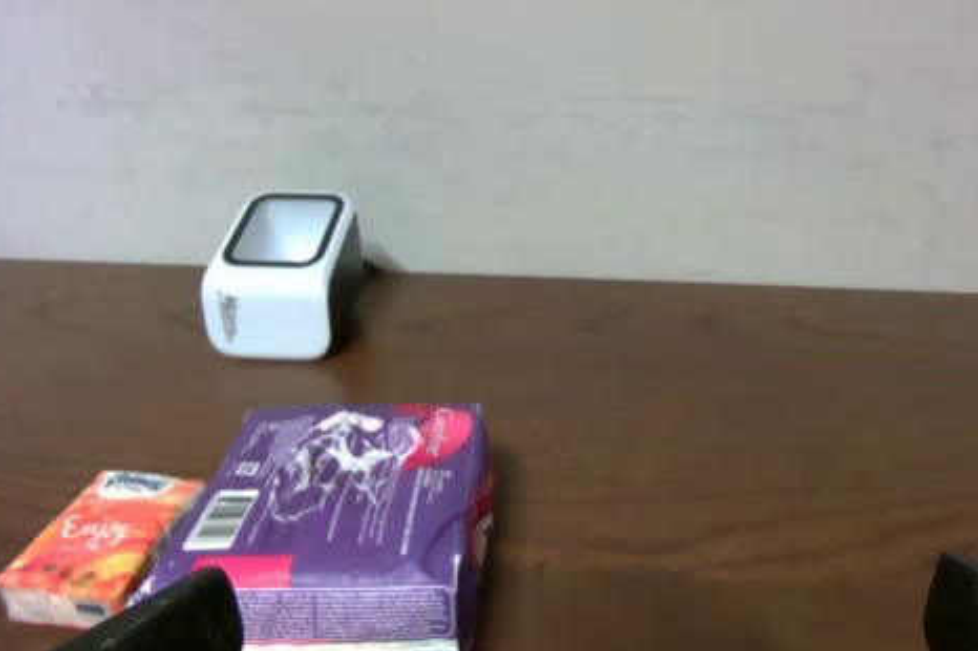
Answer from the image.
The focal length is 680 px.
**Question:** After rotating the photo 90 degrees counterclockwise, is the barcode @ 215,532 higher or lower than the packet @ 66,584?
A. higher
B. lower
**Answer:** A

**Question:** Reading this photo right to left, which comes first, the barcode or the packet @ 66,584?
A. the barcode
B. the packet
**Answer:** A

